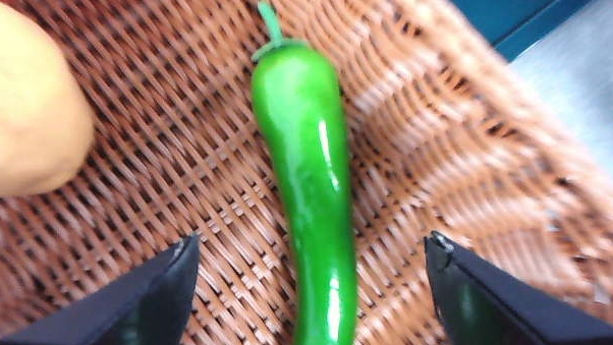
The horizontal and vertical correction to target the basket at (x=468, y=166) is 5.4 cm right and 0.9 cm up.
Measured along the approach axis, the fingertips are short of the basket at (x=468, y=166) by 4.8 cm.
